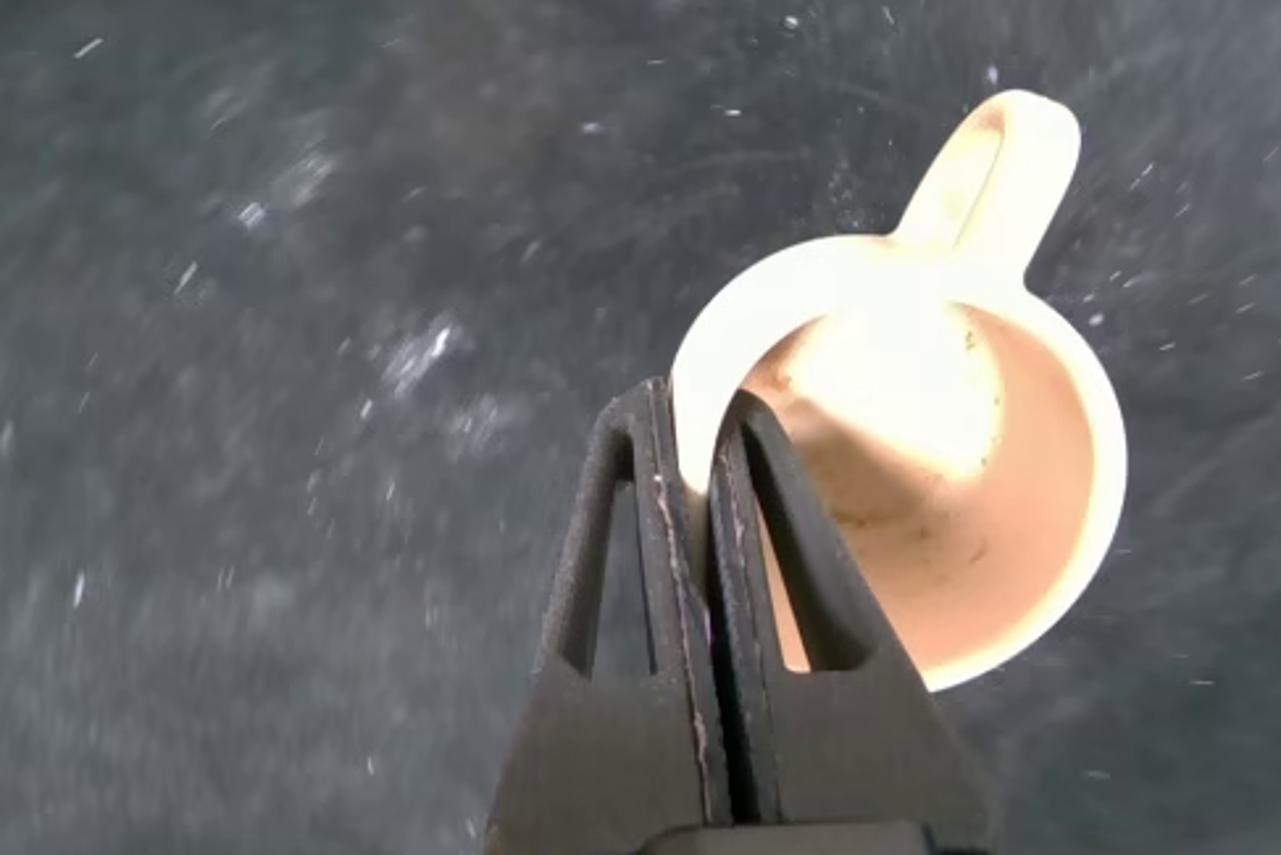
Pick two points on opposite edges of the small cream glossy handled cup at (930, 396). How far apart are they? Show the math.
True span: about 5.3 cm
Opposite edges: (678, 435), (1102, 371)
Span in the image = sqrt((1102 - 678)^2 + (435 - 371)^2) = 429 px
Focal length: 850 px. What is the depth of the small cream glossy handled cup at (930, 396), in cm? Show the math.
Distance = focal length * true span / span in the image = 850 * 5.3 / 429 = 10.5 cm
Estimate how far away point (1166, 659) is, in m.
0.17
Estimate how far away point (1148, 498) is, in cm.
16.4
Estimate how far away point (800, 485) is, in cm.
9.1
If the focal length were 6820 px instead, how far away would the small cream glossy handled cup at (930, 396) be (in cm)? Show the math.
Distance = focal length * true span / span in the image = 6820 * 5.3 / 429 = 84.3 cm
